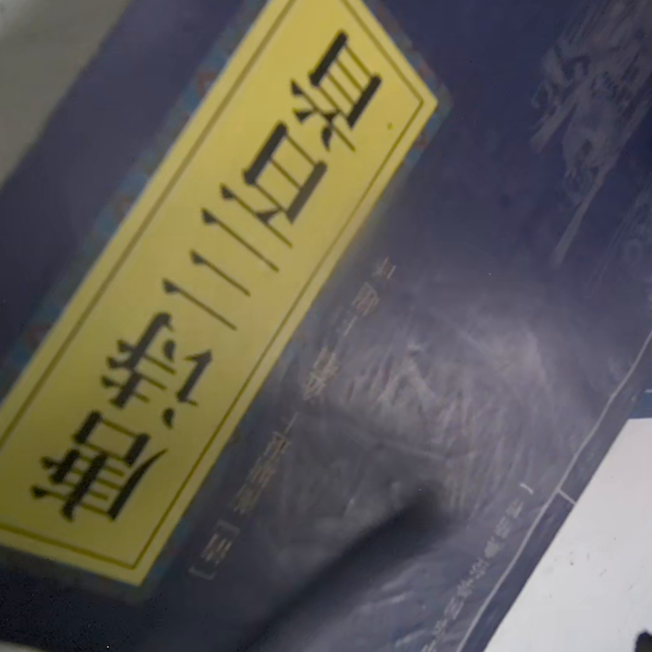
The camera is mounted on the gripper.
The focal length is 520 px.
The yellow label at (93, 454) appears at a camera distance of 3.0 inches.
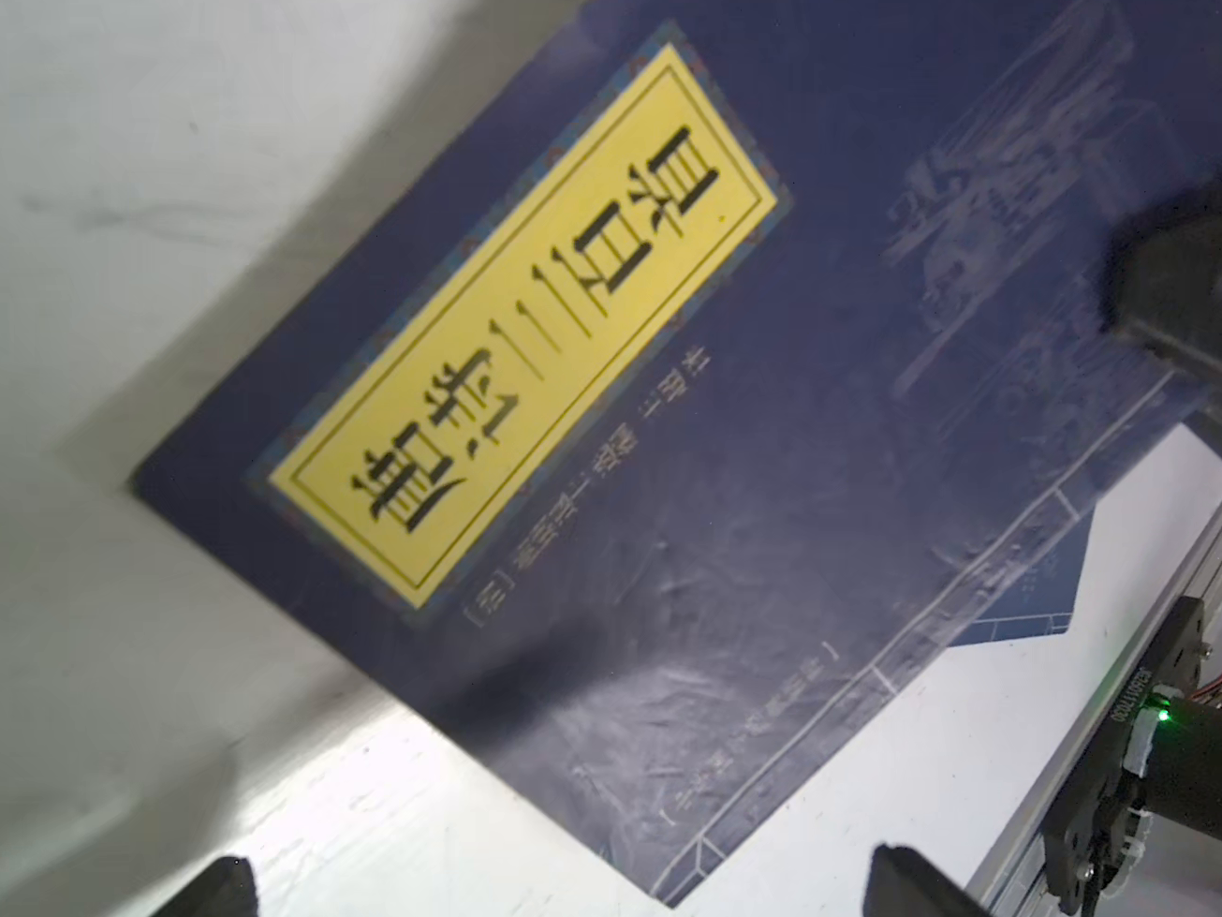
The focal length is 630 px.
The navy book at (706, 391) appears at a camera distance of 4.3 inches.
